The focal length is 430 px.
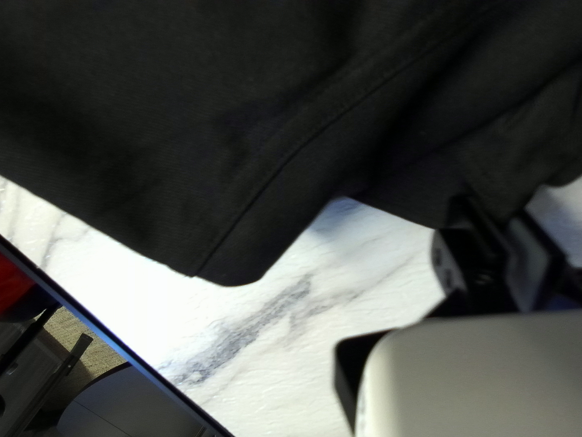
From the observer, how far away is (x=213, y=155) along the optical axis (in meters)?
0.129

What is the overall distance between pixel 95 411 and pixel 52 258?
0.677 m

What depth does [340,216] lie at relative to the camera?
18.3cm

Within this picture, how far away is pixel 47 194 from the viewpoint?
13.6cm

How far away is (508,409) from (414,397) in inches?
0.52

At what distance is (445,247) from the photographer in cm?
13.6

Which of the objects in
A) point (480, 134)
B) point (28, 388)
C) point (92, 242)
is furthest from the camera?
point (28, 388)

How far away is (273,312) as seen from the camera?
229mm

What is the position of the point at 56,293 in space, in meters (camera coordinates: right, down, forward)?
(-0.136, 0.044, 0.256)

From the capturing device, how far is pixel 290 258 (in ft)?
0.669

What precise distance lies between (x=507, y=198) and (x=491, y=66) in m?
0.044

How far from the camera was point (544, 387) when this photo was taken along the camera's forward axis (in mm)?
62

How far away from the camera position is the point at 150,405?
0.731 meters

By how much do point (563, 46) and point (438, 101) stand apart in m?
0.035

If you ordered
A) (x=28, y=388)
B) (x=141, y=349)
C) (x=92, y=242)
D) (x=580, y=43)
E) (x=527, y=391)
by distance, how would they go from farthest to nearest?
(x=28, y=388) > (x=141, y=349) > (x=92, y=242) > (x=580, y=43) > (x=527, y=391)

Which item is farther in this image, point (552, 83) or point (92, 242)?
point (92, 242)

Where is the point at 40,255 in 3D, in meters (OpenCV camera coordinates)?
(-0.134, 0.020, 0.236)

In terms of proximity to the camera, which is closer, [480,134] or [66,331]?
[480,134]

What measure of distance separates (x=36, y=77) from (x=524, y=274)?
0.496ft

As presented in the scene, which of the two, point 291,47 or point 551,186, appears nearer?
point 291,47

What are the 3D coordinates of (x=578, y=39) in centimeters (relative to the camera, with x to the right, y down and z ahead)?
(7.9, -4.9, 11.3)

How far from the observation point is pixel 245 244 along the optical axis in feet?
0.423

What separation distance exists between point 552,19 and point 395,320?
5.80 inches
